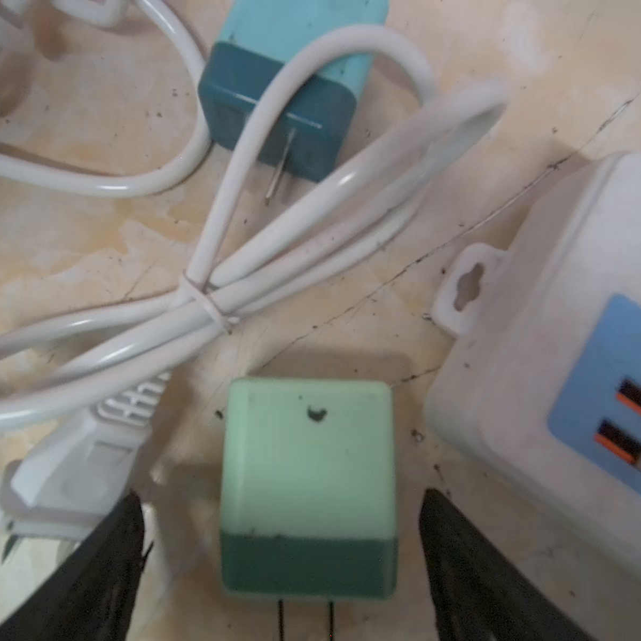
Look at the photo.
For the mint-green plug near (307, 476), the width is 4.0 centimetres.
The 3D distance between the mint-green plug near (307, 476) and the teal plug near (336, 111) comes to 8.3 centimetres.
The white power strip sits 7.9 centimetres from the camera.
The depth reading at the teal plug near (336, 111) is 9.0 centimetres.
